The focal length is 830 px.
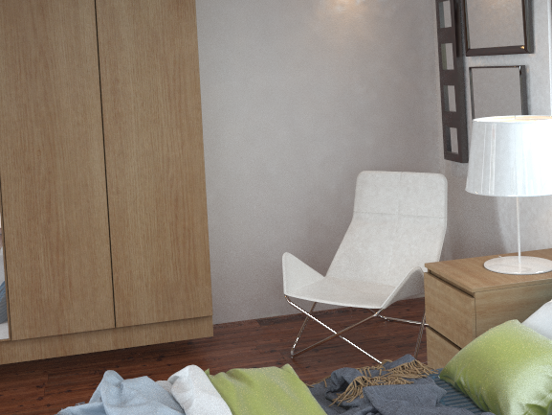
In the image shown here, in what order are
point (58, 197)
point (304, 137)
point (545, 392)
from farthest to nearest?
point (304, 137), point (58, 197), point (545, 392)

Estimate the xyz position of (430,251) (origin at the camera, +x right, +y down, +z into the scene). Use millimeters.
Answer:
(725, 203, 3949)

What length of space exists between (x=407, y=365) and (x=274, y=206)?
1.90 meters

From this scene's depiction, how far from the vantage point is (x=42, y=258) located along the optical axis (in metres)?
3.71

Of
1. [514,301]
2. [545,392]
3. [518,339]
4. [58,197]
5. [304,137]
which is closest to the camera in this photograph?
[545,392]

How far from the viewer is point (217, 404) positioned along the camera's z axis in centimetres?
247

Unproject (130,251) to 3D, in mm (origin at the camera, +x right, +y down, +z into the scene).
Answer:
(-647, 190, 3792)

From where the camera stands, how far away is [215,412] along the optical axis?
245cm

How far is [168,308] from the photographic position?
3874mm

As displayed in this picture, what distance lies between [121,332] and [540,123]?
6.75 ft

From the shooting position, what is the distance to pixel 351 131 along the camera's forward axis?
4575 mm

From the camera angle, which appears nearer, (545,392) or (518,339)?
(545,392)

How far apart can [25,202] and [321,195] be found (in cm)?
163

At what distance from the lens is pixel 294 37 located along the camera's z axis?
4.42 m

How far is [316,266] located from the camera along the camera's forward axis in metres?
4.64

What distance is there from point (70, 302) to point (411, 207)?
1651 mm

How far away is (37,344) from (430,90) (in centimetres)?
245

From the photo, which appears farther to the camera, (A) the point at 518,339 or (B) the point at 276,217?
(B) the point at 276,217

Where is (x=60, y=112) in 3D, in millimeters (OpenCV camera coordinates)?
(-933, -413, 3629)

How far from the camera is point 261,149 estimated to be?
4.47 m

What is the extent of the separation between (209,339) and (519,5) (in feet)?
7.26

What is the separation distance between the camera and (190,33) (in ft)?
12.2

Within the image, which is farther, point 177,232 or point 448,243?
point 448,243
